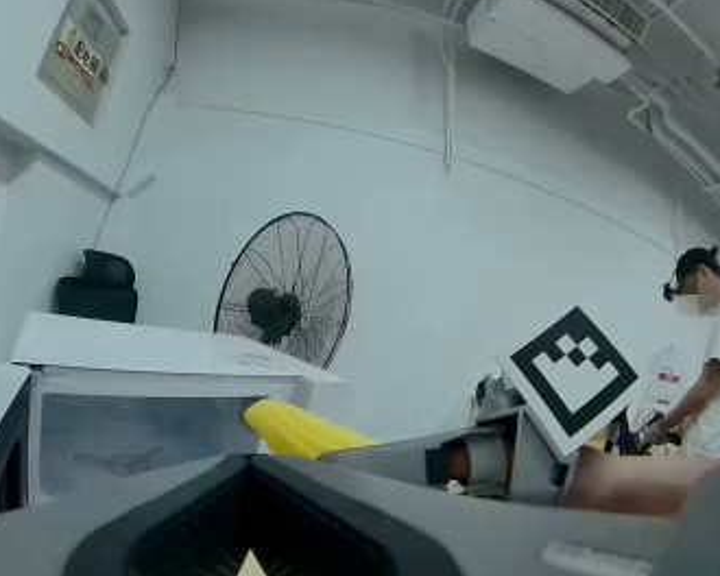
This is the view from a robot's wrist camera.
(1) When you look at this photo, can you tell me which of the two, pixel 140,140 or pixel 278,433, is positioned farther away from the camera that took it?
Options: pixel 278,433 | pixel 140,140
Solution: pixel 140,140
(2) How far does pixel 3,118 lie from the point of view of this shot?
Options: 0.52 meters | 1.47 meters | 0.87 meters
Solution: 0.52 meters
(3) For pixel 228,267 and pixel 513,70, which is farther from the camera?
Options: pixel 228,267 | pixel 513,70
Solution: pixel 513,70
